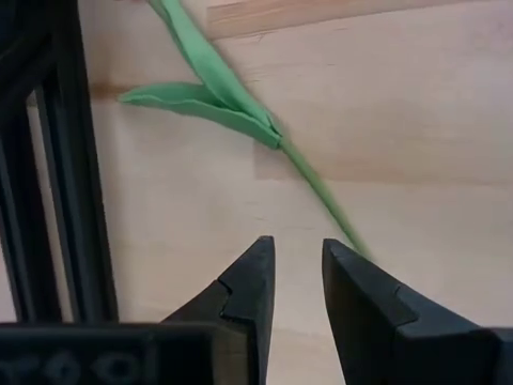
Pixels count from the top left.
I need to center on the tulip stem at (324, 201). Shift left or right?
Right for the tulip stem at (324, 201).
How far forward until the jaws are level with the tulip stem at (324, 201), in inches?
I'd say 2.7 in.
